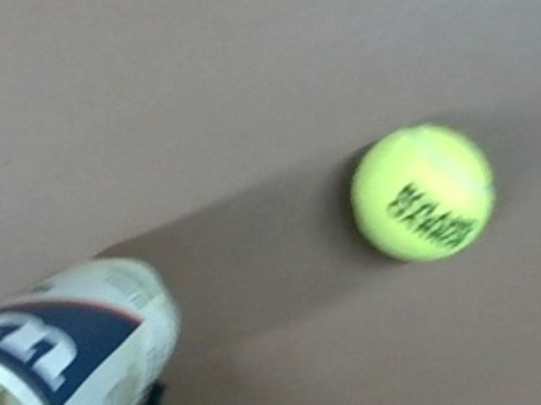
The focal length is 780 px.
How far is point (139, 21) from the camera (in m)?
0.422
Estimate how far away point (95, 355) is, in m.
0.281
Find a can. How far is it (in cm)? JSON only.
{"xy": [39, 377], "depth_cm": 24.3}
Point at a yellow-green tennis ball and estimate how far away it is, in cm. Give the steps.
Location: (421, 185)
Edge pixels: (353, 207), (491, 179)
Span in the image = sqrt((491 - 353)^2 + (207 - 179)^2) = 141 px
True span: about 6.9 cm
Distance = focal length * true span / span in the image = 780 * 6.9 / 141 = 38.2 cm
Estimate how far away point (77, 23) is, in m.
0.422
